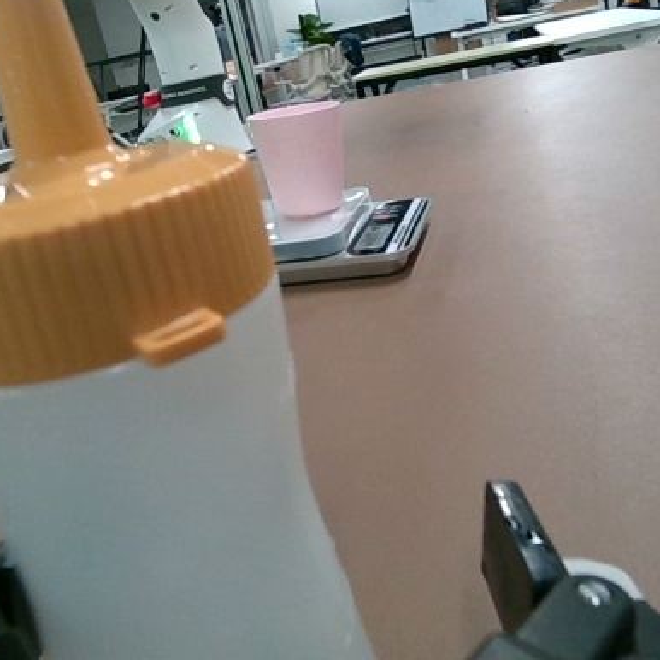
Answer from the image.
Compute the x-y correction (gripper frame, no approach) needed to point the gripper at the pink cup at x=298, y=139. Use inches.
It's 0.7 in to the left and 4.2 in up in the gripper's frame.
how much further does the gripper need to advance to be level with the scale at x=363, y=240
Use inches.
That'd be 13.8 in.
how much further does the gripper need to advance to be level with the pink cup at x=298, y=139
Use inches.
That'd be 14.2 in.
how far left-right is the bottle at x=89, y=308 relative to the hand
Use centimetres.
1.8 cm to the left, roughly.
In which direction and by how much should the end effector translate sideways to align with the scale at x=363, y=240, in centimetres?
It comes to 3.3 cm to the right.
